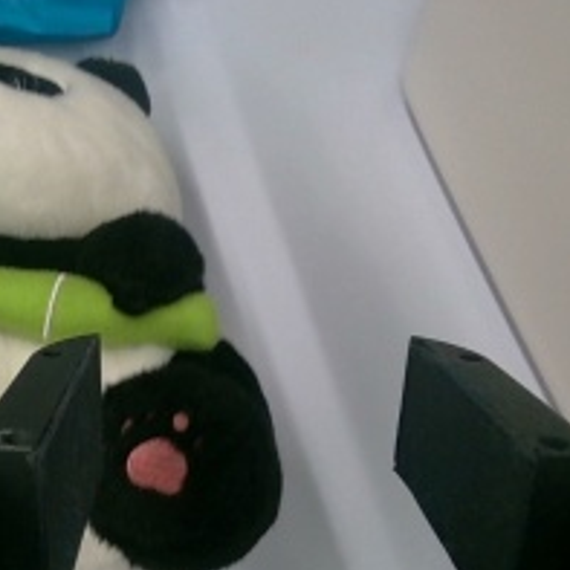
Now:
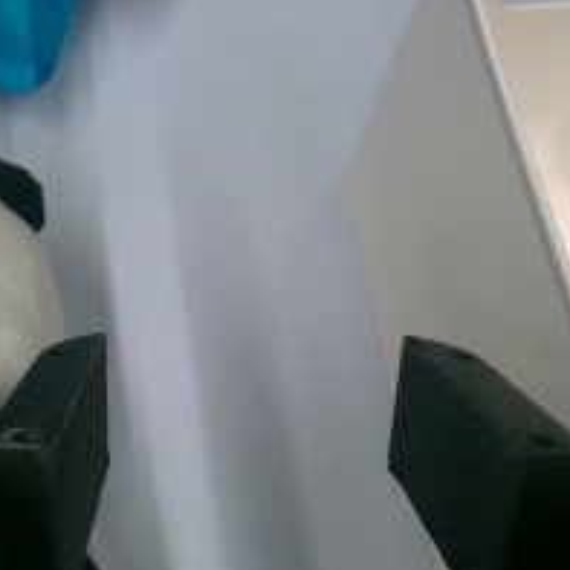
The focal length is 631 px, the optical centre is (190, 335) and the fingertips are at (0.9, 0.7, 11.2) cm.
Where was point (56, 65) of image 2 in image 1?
[124, 14]
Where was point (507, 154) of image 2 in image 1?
out of view
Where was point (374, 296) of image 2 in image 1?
[454, 192]
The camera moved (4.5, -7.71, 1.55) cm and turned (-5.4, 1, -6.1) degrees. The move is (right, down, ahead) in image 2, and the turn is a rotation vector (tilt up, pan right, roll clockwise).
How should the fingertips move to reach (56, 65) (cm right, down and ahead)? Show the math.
Match in image 1: (124, 14)
Lens distortion: small
Corrected for the turn = (124, 14) rotated by (5.4, -1, 6.1) degrees = (149, -72)
Disparity in y = -72 − 65 = -137 px
Pixels from centre = -72 − 335 = -407 px
Depth = (focal length × move down − pixels from centre × move ahead) ÷ disparity = (631 × (-7.71) − (-407) × 1.55) ÷ (-137) = (-4865.01 − (-630.85)) ÷ (-137) = -4234.16 ÷ (-137) = 30.9 cm
Right of the camera = (x − centre x) × depth ÷ focal length = (56 − 190) × 30.9 ÷ 631 = -6.6 cm
Down from the camera = (y − centre y) × depth ÷ focal length = (65 − 335) × 30.9 ÷ 631 = -13.2 cm
From the fingertips = (right, down, depth) − fingertips = (-6.6, -13.2, 30.9) − (0.9, 0.7, 11.2) = (-7.5, -13.9, 19.7) cm
Between the fingers? no
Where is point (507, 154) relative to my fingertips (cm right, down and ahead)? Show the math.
Match in image 1: out of view, so can't triangulate
Depth ≈ 15.6 cm
Right of the camera = (x − centre x) × depth ÷ focal length = (507 − 190) × 15.6 ÷ 631 = 7.8 cm
Down from the camera = (y − centre y) × depth ÷ focal length = (154 − 335) × 15.6 ÷ 631 = -4.5 cm
From the fingertips = (right, down, depth) − fingertips = (7.8, -4.5, 15.6) − (0.9, 0.7, 11.2) = (6.9, -5.2, 4.4) cm
Between the fingers? no
